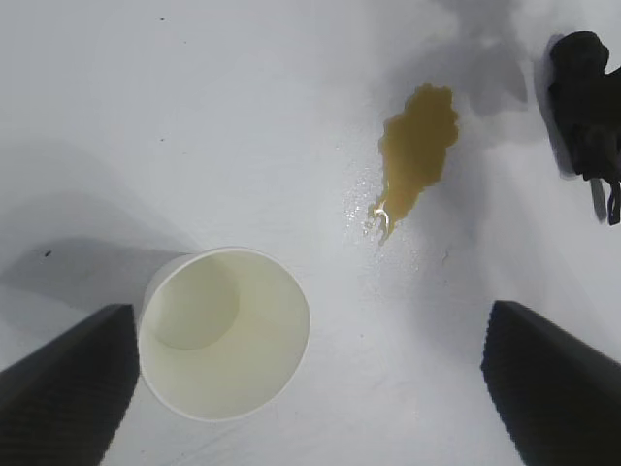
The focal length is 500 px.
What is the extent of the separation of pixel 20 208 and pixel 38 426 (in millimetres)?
184

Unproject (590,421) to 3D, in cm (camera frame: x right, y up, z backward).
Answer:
(4.5, -3.3, -8.3)

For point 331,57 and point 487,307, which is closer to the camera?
point 331,57

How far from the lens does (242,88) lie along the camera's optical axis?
0.28 m

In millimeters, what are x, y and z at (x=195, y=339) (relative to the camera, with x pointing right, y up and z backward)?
(-66, -65, -272)

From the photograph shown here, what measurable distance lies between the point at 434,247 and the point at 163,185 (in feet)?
0.60

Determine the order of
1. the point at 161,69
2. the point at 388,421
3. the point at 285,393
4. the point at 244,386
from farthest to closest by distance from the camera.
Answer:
the point at 388,421
the point at 285,393
the point at 161,69
the point at 244,386

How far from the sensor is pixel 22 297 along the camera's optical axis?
236 millimetres

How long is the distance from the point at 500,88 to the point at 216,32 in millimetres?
207

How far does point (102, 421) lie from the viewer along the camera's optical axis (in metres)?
0.10

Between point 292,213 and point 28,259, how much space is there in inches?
5.38

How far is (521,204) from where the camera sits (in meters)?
0.37

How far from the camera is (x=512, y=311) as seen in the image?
112 mm

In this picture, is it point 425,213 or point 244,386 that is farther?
point 425,213

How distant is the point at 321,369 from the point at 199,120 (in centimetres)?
16.4

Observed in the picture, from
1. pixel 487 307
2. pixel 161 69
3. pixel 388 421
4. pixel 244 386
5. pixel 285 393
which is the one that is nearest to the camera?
pixel 244 386

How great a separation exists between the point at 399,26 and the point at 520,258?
19.0 cm

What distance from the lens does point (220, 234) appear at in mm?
278

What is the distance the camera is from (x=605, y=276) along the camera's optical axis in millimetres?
413

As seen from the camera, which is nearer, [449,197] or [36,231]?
[36,231]

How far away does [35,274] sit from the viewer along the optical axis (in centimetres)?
23.8

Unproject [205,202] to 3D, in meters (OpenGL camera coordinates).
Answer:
(-0.061, 0.009, -0.274)

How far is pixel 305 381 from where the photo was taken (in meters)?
0.30
